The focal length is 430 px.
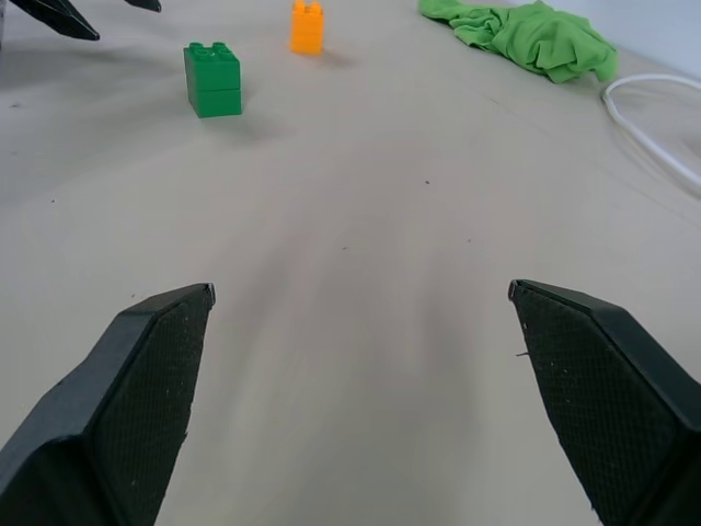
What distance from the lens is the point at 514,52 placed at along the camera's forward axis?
0.514 m

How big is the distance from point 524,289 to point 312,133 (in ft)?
0.786

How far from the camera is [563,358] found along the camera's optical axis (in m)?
0.080

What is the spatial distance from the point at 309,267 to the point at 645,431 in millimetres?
157

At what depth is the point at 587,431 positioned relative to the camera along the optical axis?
0.238ft

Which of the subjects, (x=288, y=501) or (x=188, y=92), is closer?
(x=288, y=501)

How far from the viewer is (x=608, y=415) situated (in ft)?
0.221

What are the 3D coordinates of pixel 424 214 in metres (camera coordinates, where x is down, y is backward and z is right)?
(-0.027, -0.249, 0.045)

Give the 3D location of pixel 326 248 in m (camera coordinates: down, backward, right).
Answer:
(-0.006, -0.217, -0.009)

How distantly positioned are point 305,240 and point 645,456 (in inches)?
6.88

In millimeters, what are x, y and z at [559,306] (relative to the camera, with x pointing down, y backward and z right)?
(9, -82, 41)

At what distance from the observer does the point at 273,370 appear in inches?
6.37

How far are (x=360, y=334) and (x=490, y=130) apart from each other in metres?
0.247

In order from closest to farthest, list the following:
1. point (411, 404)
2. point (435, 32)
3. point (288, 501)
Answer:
point (288, 501) < point (411, 404) < point (435, 32)

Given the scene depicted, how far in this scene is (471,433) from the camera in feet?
0.492

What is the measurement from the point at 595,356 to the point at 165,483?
2.95 inches

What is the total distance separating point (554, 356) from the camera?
83 millimetres

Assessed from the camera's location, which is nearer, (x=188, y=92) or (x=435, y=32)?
(x=188, y=92)

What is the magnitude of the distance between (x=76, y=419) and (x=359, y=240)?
6.96 inches

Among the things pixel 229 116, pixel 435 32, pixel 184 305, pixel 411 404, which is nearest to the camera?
pixel 184 305

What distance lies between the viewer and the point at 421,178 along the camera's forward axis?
0.917 feet

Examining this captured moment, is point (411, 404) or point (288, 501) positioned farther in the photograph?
point (411, 404)

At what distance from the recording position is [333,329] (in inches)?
7.07
